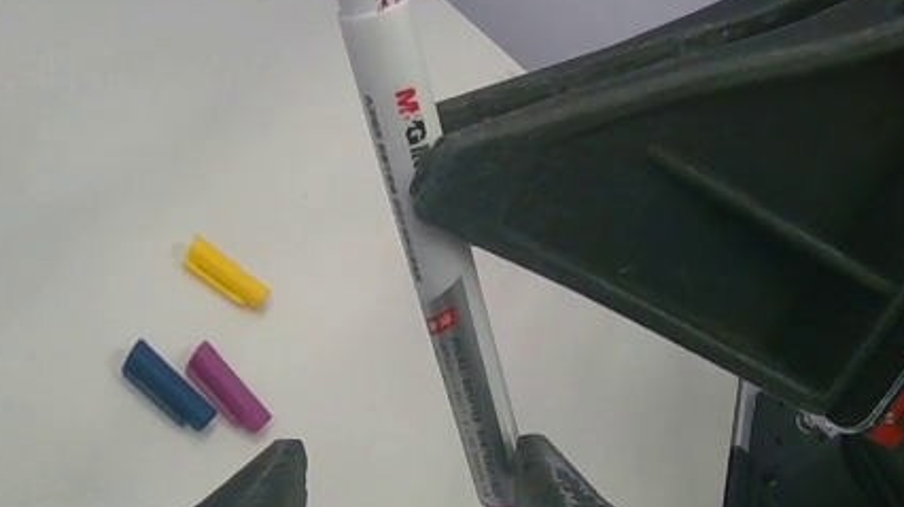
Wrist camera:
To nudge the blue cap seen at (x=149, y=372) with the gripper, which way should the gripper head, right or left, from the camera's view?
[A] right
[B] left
[B]
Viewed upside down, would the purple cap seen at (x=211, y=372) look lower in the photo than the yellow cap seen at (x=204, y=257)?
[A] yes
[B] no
[B]
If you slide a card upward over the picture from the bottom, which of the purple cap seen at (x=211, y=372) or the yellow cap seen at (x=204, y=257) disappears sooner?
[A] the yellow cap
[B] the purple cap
[B]
